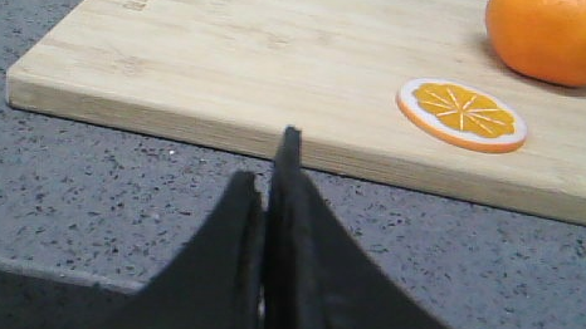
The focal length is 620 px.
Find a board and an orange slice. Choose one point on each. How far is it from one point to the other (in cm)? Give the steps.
Board: pixel (209, 43), depth ≈ 30.8 cm
Orange slice: pixel (455, 112), depth ≈ 28.1 cm
Difference across the image ≈ 12.0 cm
Depth difference = 30.8 - 28.1 = 2.7 cm
Distance = √(difference across the image² + depth difference²) = √(12.0² + 2.7²) = 12.3 cm
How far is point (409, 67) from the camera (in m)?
0.327
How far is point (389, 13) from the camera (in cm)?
39.4
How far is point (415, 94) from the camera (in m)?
0.288
